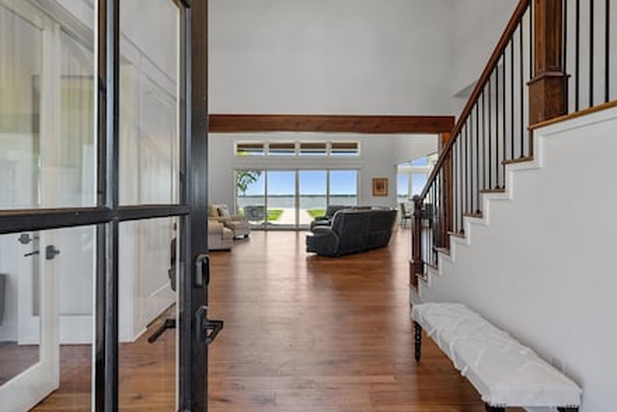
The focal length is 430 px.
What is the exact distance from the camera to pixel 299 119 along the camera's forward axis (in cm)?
645

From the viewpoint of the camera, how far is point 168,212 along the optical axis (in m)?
0.90

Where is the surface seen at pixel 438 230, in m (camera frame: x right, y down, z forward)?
(1.19, 0.22, 3.99)

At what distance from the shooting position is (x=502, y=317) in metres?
2.61

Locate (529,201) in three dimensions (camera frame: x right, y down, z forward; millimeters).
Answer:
(1180, -28, 2338)

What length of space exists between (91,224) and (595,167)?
1.98 meters

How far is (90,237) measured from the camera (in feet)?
2.23

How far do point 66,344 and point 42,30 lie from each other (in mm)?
547

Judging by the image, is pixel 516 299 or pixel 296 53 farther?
pixel 296 53

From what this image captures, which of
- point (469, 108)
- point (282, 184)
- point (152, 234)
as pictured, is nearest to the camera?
point (152, 234)

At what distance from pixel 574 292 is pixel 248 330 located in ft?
8.35

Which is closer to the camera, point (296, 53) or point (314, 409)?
point (314, 409)

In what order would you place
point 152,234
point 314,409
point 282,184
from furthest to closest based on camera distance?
point 282,184 → point 314,409 → point 152,234

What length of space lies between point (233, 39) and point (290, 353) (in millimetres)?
4809

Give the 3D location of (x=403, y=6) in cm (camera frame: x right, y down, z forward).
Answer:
(140, -297, 640)

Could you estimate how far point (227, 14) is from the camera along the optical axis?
633 cm

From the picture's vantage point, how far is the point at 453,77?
636 centimetres

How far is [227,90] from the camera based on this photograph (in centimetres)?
637

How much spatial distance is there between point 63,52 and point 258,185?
1331 centimetres

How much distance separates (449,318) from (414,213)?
191 centimetres

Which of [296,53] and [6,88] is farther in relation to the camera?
[296,53]

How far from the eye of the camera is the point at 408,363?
119 inches

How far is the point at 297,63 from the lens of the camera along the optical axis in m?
6.39
